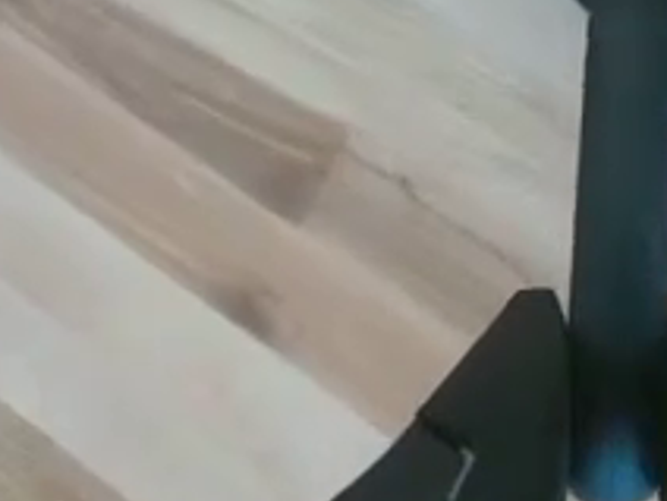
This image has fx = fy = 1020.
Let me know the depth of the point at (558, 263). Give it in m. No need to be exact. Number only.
0.31

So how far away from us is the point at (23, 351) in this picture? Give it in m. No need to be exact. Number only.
0.42

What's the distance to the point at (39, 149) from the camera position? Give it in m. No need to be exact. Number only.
0.39

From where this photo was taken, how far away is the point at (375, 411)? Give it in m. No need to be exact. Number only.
0.35

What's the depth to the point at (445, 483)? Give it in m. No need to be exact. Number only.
0.07

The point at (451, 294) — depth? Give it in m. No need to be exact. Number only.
0.33

